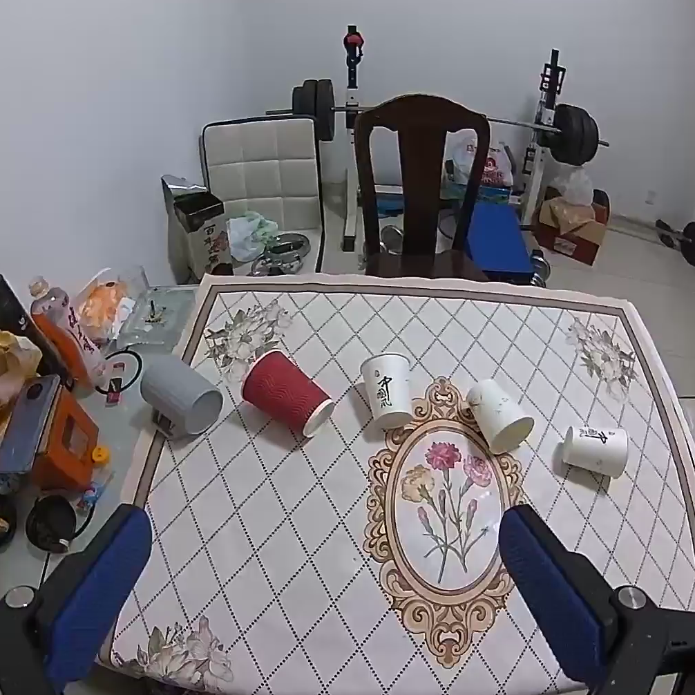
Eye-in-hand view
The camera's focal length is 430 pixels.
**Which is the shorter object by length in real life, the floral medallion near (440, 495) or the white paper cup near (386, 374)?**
the white paper cup

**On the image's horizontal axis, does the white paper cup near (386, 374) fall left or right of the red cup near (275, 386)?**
right

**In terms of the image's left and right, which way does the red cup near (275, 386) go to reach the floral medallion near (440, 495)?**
right

